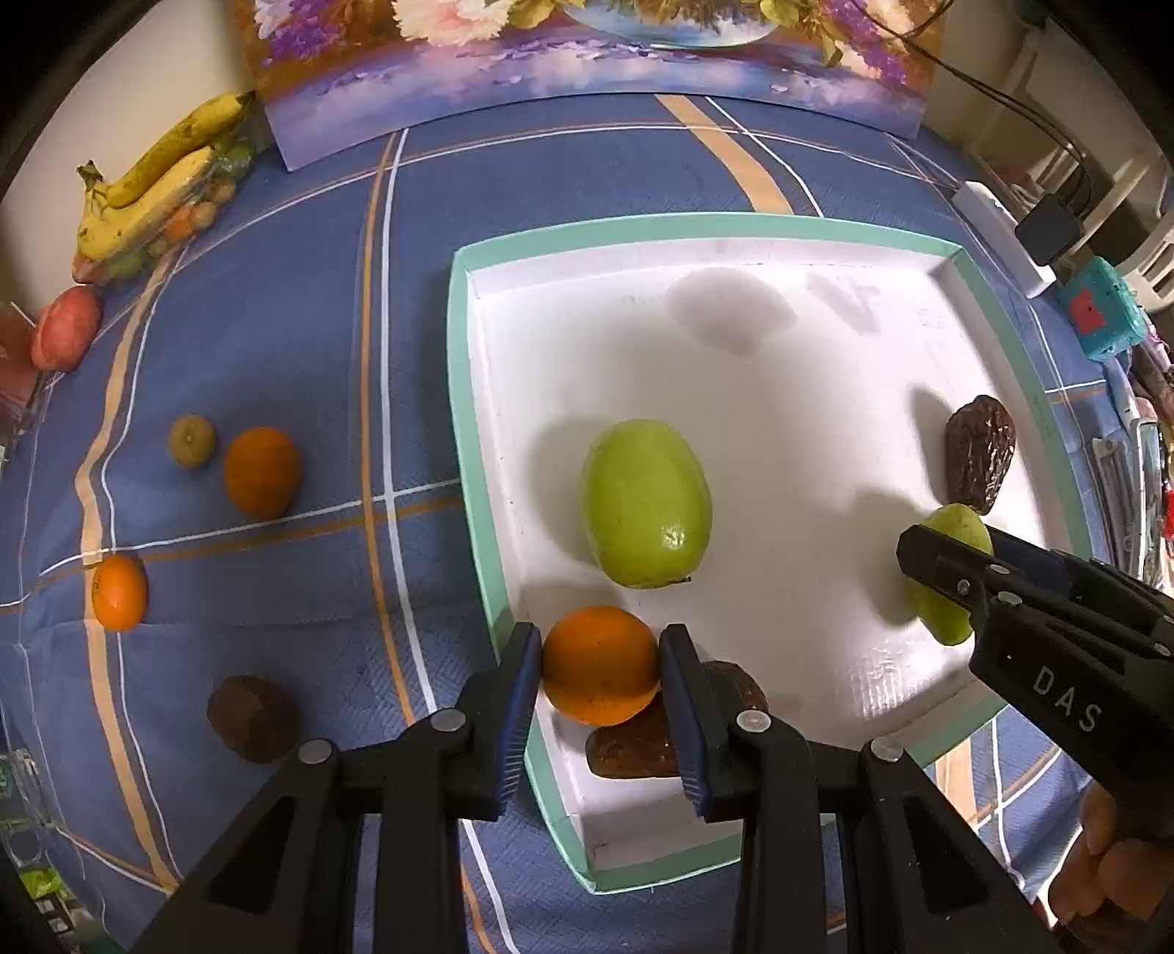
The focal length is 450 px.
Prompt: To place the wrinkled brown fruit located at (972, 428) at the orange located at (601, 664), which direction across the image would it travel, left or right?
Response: Left

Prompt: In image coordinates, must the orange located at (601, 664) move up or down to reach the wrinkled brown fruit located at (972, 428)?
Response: Up

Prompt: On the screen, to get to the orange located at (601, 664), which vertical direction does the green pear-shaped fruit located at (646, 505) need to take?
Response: Down

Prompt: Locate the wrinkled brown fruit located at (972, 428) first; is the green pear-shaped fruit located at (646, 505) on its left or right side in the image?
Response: Left

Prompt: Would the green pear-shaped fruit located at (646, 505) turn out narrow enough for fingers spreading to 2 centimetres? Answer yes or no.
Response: No

